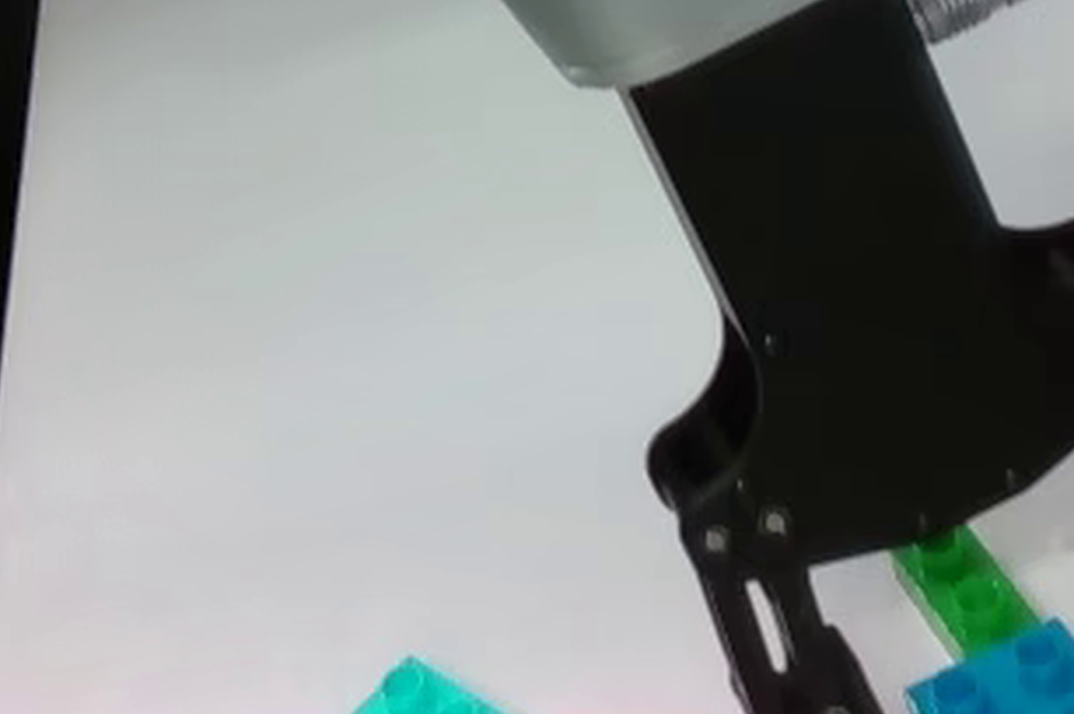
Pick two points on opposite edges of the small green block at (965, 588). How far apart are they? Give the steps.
Real span ≈ 1.6 cm
Opposite edges: (928, 615), (1000, 565)
Span in pixels = sqrt((1000 - 928)^2 + (615 - 565)^2) = 88 px
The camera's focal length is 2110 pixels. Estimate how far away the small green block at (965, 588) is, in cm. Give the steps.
Distance from the camera = focal length * real span / span in pixels = 2110 * 1.6 / 88 = 38.4 cm
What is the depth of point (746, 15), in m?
0.246
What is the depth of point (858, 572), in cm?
41.0
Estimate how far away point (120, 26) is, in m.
0.672
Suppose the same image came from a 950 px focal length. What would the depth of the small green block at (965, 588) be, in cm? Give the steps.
Distance from the camera = focal length * real span / span in pixels = 950 * 1.6 / 88 = 17.3 cm
